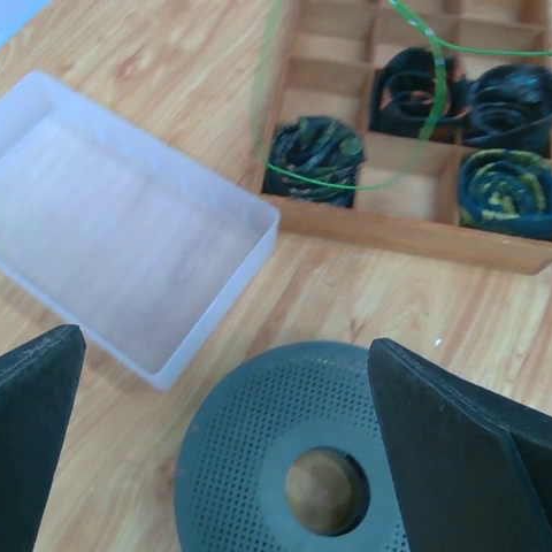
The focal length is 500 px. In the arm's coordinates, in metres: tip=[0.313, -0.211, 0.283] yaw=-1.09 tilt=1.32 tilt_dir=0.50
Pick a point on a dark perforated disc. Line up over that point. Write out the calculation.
Dark perforated disc: pixel (290, 405)
Where the gripper would land: (244, 439)
Gap right in the image ~ 0.032 m
Gap up in the image ~ 0.024 m
Image right, in the arm's axes = (cos(yaw), sin(yaw)) = (cos(-1.09), sin(-1.09)) = (0.462, -0.887)
Image up, in the arm's axes = (-sin(yaw), cos(yaw)) = (0.887, 0.462)
Move = gap right * image right + gap up * image up = 0.032 * (0.462, -0.887) + 0.024 * (0.887, 0.462) = (0.036, -0.017) m
Target = tip + move = (0.313, -0.211) + (0.036, -0.017) = (0.349, -0.228) m
Length of the move = sqrt(0.036**2 + (-0.017)**2) = 0.040 m
Lined up before moving (within 0.02 m)? 0.040 >= 0.02, so no
